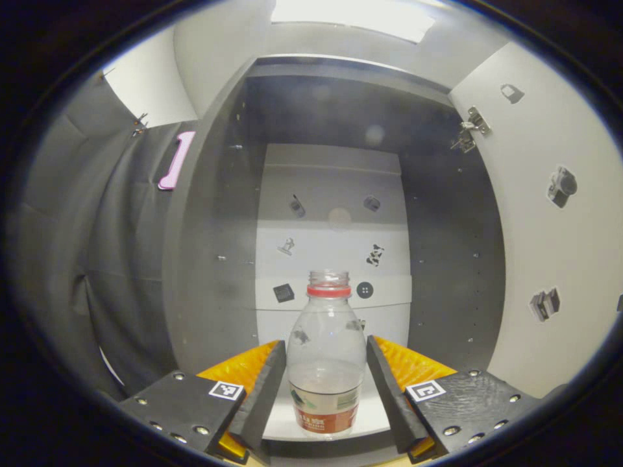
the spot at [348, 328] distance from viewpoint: 12 cm
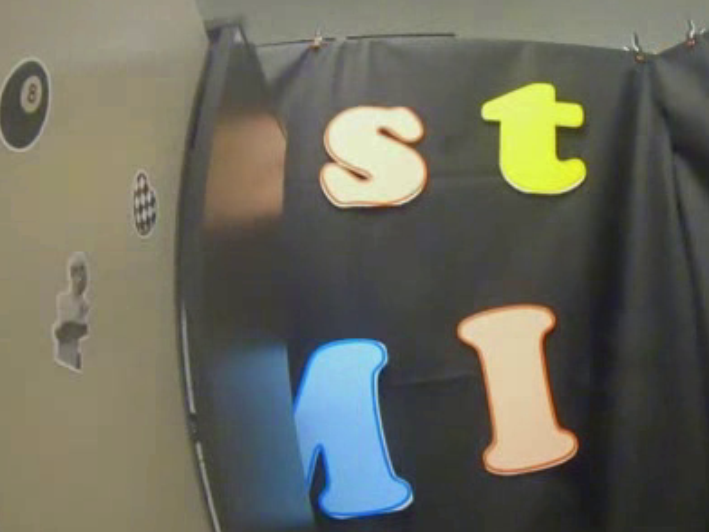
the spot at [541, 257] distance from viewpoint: 89 cm
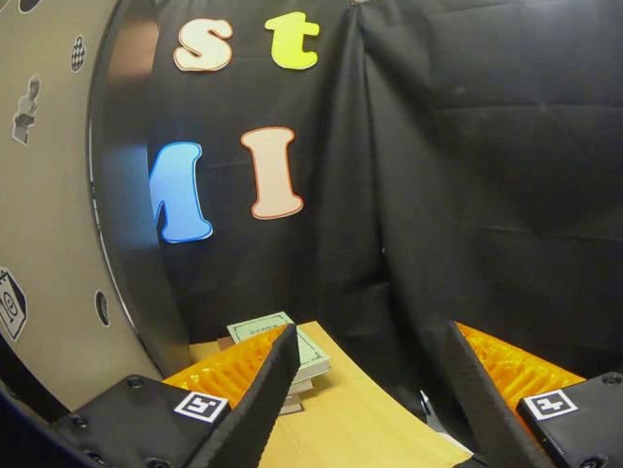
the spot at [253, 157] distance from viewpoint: 78 cm
